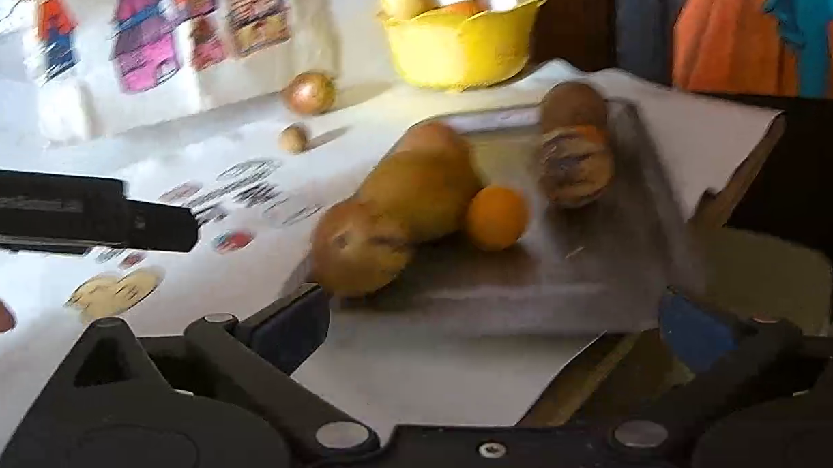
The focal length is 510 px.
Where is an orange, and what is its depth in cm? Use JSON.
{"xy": [498, 217], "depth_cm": 26.6}
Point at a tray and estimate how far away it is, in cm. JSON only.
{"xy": [555, 276], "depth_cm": 24.7}
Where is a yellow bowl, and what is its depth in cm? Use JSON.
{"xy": [462, 47], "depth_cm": 54.6}
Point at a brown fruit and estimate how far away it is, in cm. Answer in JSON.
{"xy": [357, 248], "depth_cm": 23.3}
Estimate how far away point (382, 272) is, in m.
0.23
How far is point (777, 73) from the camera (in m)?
0.80
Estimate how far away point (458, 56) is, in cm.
55.3
